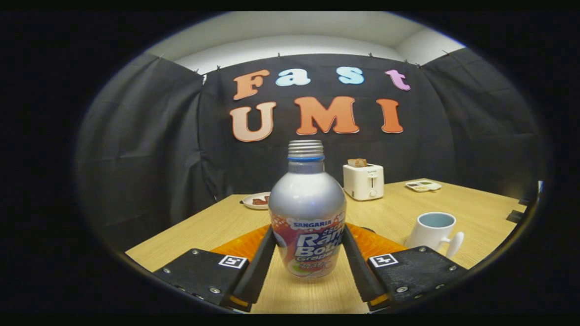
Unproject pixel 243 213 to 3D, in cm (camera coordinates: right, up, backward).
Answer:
(-17.6, -21.3, -56.3)

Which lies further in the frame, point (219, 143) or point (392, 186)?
point (219, 143)

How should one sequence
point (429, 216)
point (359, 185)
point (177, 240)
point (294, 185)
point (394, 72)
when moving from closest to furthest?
point (294, 185) → point (429, 216) → point (177, 240) → point (359, 185) → point (394, 72)

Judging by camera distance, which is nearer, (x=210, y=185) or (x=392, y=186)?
(x=392, y=186)

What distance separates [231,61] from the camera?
1.01m

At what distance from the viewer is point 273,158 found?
972mm

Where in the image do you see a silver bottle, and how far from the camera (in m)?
[307, 202], 0.103 m

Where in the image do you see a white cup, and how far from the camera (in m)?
[431,234], 0.155 m

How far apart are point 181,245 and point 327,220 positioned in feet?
1.45

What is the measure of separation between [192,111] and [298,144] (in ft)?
3.92

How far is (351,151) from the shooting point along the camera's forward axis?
2.940 feet

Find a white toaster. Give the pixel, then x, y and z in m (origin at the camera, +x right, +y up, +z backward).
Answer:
(362, 180), at (0.273, -0.076, -0.562)

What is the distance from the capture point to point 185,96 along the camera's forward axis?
2.922 feet

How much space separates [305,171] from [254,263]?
0.08 meters

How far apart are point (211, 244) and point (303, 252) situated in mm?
340

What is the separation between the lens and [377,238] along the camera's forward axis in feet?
0.32

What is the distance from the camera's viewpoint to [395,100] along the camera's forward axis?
821mm

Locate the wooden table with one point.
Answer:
(478, 211)

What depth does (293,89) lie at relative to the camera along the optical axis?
91.6 cm

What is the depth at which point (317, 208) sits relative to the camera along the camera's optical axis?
10.1 centimetres

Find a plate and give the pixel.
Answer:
(256, 201)

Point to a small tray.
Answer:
[422, 185]

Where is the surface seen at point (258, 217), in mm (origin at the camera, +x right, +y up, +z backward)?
(-109, -209, -514)
